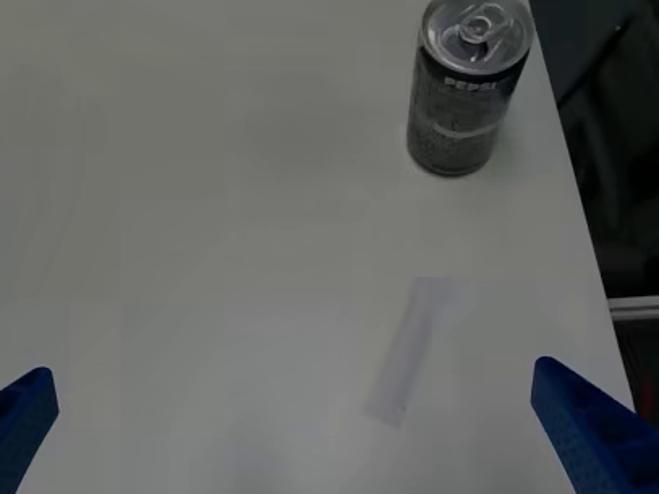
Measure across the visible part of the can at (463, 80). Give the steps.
Real span ≈ 4.8 cm
Endpoints: (415, 65), (511, 95)
Span in the image = √((511 - 415)² + (95 - 65)²) = 101 px
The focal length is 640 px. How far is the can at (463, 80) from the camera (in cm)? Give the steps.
Distance from the camera = focal length × real span / span in the image = 640 × 4.8 / 101 = 30.4 cm
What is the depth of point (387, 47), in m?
0.419
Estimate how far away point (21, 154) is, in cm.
40.7
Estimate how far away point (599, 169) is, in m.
0.595
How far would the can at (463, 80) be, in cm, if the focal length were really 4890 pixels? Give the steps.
Distance from the camera = focal length × real span / span in the image = 4890 × 4.8 / 101 = 232.4 cm
